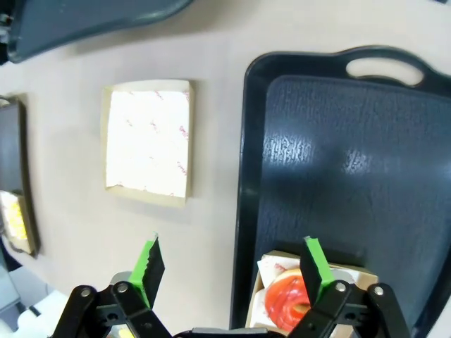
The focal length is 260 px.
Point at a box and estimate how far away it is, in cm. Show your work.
Location: (148, 141)
Edges: (144, 201), (149, 80)
Size in the image = √((149 − 144)² + (201 − 80)²) = 121 px
True size ≈ 15.6 cm
Distance from the camera = focal length × true size / size in the image = 260 × 15.6 / 121 = 33.5 cm
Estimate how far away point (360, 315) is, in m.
0.08
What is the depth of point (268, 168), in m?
0.27
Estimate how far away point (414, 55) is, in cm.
17.3
